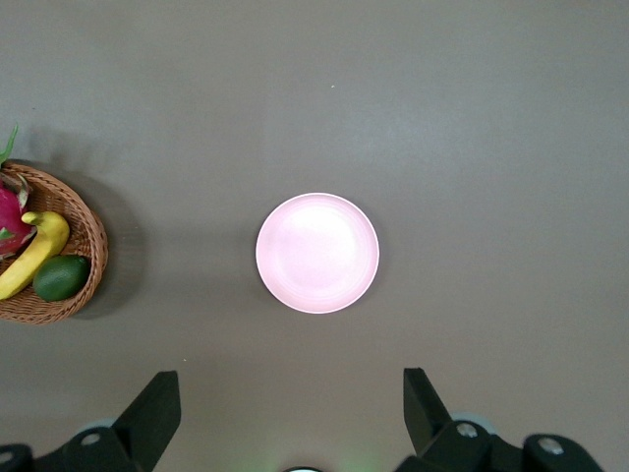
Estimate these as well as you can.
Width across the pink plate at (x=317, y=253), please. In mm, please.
196 mm.
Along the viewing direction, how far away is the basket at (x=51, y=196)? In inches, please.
23.7 in.
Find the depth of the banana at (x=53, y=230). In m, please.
0.577 m.
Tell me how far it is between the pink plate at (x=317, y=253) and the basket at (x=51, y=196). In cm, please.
43.6 cm.
